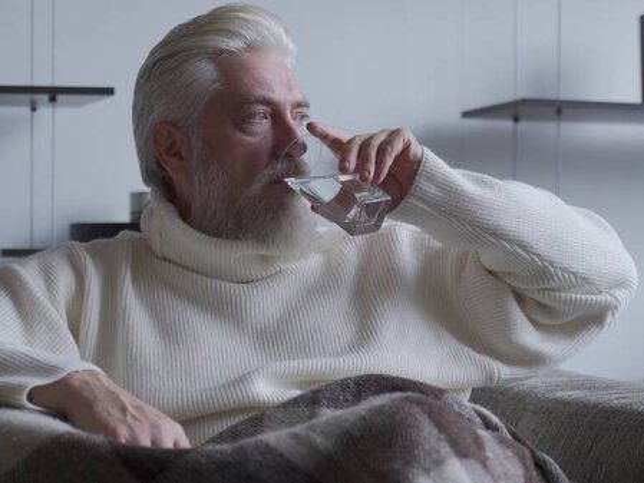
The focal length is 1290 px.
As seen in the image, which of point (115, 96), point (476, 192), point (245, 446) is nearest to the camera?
point (245, 446)

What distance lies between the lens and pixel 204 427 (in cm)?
158

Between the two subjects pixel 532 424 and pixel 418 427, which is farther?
pixel 532 424

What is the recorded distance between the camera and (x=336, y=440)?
105cm

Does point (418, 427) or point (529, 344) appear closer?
point (418, 427)

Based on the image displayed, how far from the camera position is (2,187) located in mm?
2813

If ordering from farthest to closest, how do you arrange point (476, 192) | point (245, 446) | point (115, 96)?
point (115, 96) → point (476, 192) → point (245, 446)

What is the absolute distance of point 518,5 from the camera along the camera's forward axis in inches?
126

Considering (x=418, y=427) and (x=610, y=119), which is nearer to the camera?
(x=418, y=427)

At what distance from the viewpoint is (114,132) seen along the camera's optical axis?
2.88 m

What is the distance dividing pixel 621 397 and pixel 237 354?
1.66 feet

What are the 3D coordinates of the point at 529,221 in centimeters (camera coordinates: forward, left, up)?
(168, -27, 3)

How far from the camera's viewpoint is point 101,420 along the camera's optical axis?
1269 mm

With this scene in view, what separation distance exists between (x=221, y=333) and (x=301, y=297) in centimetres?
12

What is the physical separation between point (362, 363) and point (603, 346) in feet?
5.83

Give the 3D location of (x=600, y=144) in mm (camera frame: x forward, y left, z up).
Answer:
(3280, -707, 248)

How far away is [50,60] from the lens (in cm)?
282

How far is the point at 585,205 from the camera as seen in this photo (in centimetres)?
326

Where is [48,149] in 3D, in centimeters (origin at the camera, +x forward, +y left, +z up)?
(284, 60, 20)

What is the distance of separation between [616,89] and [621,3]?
0.73ft

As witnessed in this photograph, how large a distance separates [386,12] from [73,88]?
2.72ft

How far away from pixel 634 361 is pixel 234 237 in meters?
1.85

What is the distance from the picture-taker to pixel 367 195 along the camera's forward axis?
1.55m
